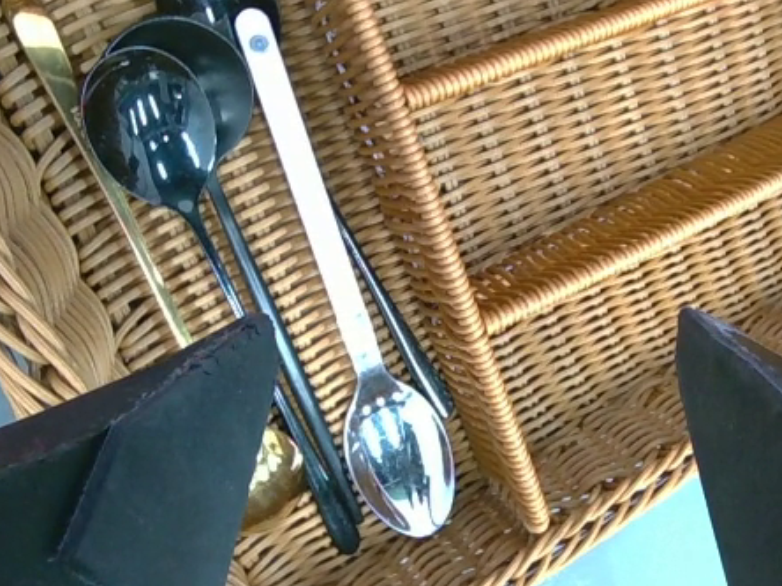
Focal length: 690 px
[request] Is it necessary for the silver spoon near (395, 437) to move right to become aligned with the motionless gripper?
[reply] yes
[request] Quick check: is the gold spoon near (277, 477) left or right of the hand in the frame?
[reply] left
